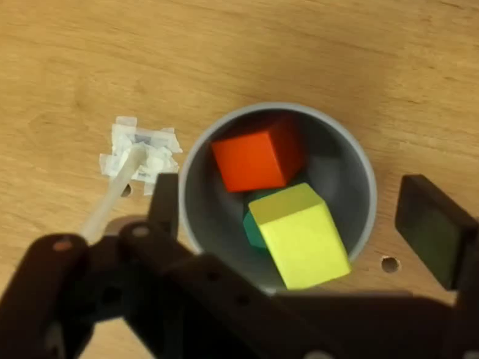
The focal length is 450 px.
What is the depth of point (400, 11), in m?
0.227
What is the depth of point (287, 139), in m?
0.224
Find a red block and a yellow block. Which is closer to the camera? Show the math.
Red block: at (250, 165), depth ~ 21.2 cm
Yellow block: at (306, 246), depth ~ 19.1 cm
Depths: 19.1 < 21.2
Answer: yellow block
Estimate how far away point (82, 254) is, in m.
0.107
